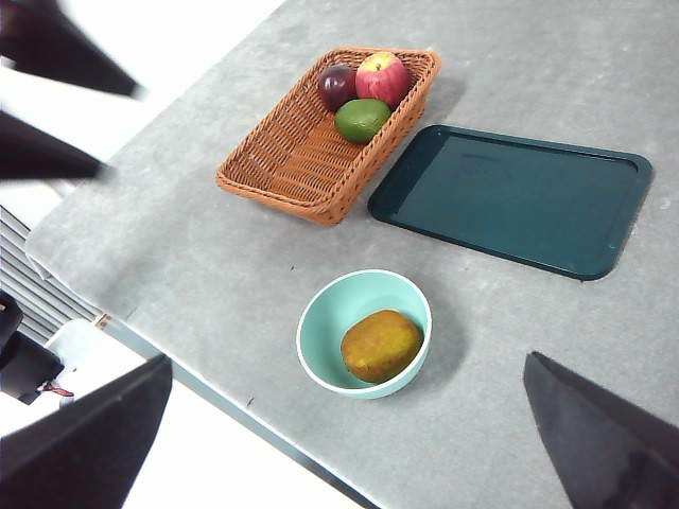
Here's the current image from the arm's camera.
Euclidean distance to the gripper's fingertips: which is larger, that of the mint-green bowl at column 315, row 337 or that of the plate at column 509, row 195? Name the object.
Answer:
plate
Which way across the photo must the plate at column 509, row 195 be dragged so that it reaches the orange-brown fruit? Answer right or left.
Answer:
left
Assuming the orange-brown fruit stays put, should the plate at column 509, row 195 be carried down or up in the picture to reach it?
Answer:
down
